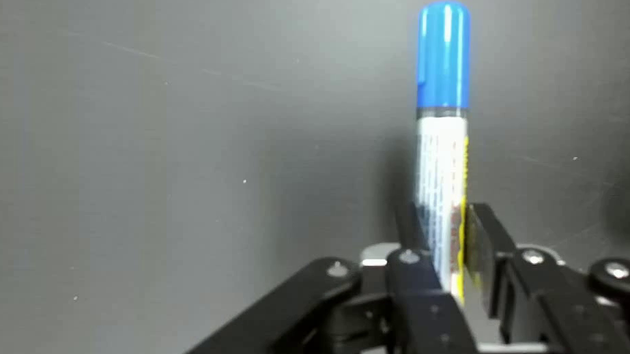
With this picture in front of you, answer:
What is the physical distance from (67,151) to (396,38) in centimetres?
19.1

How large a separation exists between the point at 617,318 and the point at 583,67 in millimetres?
201

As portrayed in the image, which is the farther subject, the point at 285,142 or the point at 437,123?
the point at 285,142

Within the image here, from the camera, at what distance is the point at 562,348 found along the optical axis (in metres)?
0.086

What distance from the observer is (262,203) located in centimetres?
27.8

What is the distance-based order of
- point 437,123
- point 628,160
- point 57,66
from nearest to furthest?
1. point 437,123
2. point 628,160
3. point 57,66

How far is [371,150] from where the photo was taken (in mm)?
275

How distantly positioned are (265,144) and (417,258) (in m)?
0.167

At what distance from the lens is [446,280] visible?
0.163 m

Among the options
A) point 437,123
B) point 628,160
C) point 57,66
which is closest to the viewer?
point 437,123

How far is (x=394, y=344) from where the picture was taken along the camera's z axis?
0.361 feet

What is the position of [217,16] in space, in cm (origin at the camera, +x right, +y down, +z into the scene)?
(-5.4, -8.9, 28.4)

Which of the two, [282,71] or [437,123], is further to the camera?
[282,71]

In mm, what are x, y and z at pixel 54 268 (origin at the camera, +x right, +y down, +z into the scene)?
(-141, 50, 285)

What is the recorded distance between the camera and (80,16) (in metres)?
0.289

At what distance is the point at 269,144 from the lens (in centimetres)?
27.9

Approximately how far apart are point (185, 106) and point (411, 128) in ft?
0.412

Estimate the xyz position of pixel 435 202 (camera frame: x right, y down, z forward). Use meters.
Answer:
(0.040, 0.009, 0.164)

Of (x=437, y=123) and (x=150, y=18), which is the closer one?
(x=437, y=123)

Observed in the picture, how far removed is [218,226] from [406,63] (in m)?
0.137

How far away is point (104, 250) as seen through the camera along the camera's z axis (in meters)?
0.283

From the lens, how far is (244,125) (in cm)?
28.0

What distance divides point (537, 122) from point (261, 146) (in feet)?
0.503
